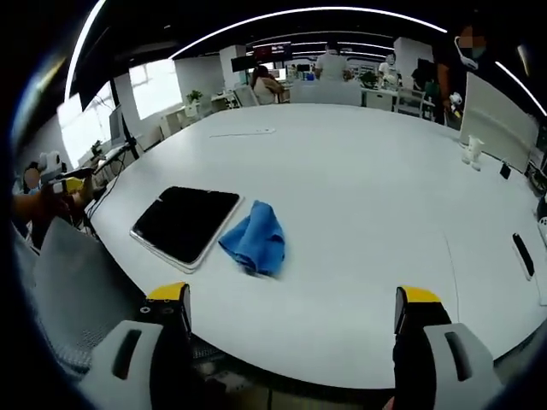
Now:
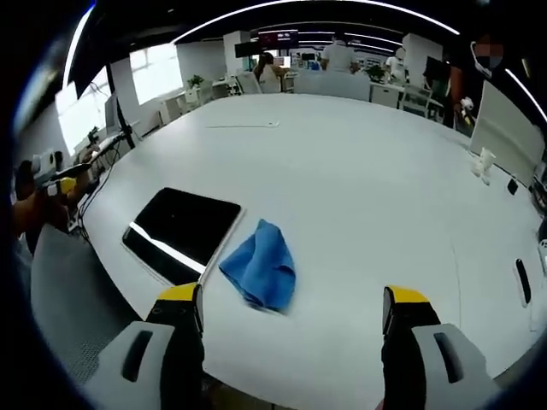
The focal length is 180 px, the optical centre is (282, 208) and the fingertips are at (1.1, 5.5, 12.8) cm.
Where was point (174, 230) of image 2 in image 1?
[179, 218]
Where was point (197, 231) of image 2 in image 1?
[200, 218]
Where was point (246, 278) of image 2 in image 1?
[242, 244]
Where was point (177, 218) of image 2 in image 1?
[182, 209]
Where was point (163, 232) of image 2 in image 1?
[169, 221]
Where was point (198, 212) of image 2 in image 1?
[201, 203]
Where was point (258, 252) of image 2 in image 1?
[252, 225]
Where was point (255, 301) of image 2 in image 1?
[248, 264]
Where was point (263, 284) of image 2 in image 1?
[256, 249]
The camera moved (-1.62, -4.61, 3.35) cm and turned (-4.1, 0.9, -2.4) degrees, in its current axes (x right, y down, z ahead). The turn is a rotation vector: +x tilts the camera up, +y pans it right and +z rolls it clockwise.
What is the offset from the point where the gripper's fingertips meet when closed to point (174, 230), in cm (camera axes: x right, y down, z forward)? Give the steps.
Same point in image 1: (179, 218)
Lens distortion: too large to triangulate
Estimated depth ~ 25.3 cm
Right of the camera ~ -17.6 cm
Down from the camera ~ 3.6 cm
From the fingertips = (right, down, depth) - fingertips = (-17.6, 3.6, 25.3) - (1.1, 5.5, 12.8) = (-18.7, -1.9, 12.5) cm
Is that point where the fingertips would close? no
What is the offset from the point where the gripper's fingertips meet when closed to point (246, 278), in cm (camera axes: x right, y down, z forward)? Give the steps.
Same point in image 1: (242, 244)
Lens distortion: too large to triangulate
Estimated depth ~ 17.3 cm
Right of the camera ~ -3.7 cm
Down from the camera ~ 7.3 cm
From the fingertips = (right, down, depth) - fingertips = (-3.7, 7.3, 17.3) - (1.1, 5.5, 12.8) = (-4.8, 1.8, 4.5) cm
Is that point where the fingertips would close? no
